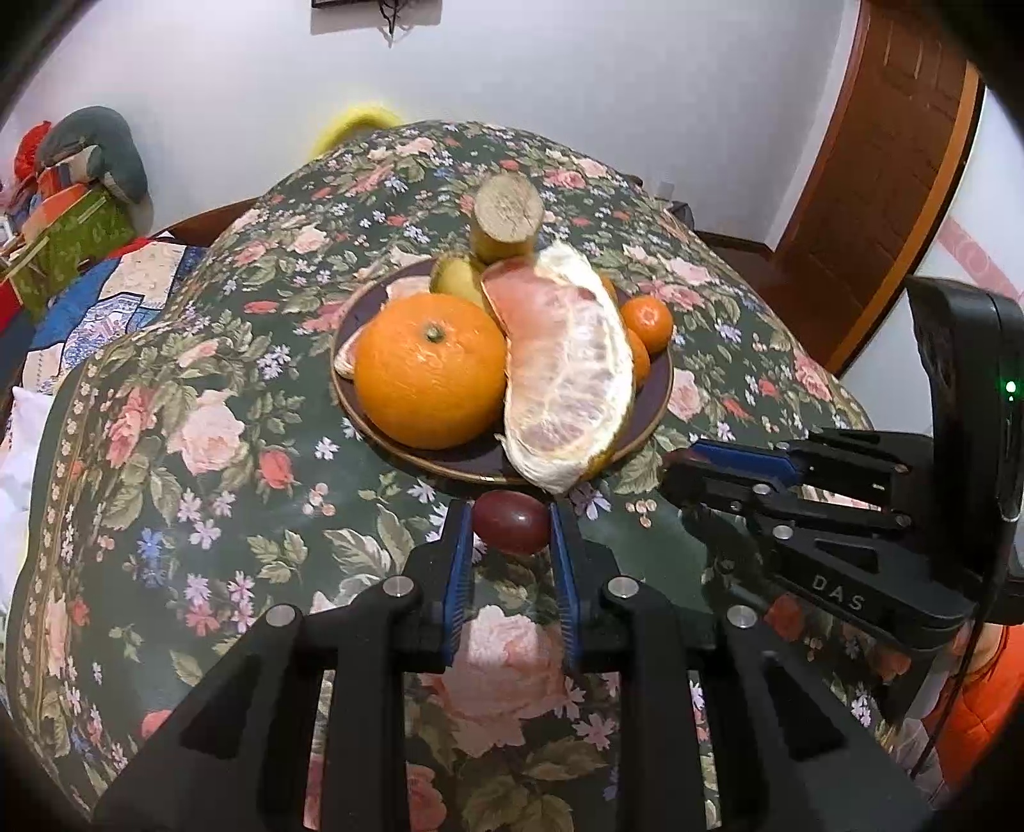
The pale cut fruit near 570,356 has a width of 4.9 cm.
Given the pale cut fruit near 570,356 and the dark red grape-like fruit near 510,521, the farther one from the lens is the pale cut fruit.
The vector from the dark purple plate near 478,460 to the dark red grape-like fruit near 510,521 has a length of 5.3 cm.
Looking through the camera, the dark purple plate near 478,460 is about 16.5 cm away.
